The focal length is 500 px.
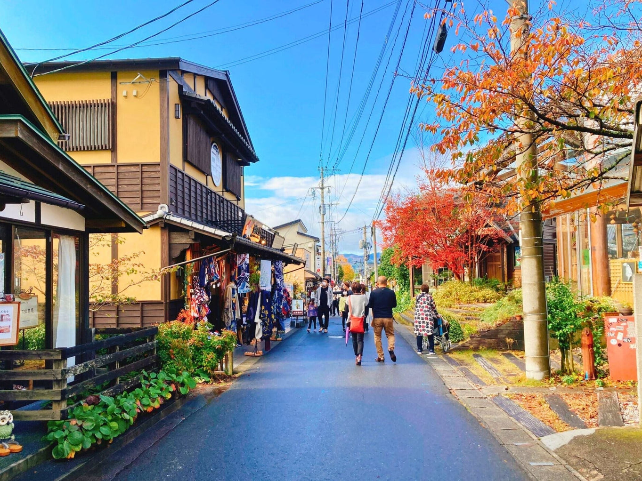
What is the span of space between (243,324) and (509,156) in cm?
847

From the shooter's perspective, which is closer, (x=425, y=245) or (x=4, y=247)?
(x=4, y=247)

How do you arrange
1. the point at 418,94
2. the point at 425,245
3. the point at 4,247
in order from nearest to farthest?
1. the point at 4,247
2. the point at 418,94
3. the point at 425,245

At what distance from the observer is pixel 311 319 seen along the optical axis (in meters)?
20.7

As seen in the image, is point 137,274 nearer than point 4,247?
No

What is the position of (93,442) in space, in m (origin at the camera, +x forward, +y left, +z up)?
(5.30, 2.42, -2.15)

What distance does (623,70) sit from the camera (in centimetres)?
642

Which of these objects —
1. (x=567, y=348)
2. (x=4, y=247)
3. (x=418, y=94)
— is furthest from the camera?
(x=567, y=348)

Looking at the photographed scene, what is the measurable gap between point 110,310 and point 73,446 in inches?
323

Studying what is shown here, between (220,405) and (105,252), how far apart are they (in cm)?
678

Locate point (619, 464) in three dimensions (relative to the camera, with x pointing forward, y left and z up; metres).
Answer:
(4.79, -2.88, -2.16)

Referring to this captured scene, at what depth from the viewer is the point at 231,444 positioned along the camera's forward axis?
5.81 m

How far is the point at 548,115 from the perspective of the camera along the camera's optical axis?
721cm

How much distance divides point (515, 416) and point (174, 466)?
14.6ft

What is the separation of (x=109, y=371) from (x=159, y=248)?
643 centimetres

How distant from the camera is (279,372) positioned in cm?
1051

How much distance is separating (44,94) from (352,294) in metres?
9.78

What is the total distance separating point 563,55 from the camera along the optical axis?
651 cm

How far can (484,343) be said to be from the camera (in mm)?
12461

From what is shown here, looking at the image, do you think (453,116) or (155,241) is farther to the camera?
(155,241)

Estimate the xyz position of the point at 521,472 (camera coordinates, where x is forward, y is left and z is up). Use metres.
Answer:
(4.82, -1.95, -2.25)

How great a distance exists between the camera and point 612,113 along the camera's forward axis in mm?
6366

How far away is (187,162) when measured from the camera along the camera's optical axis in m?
14.2
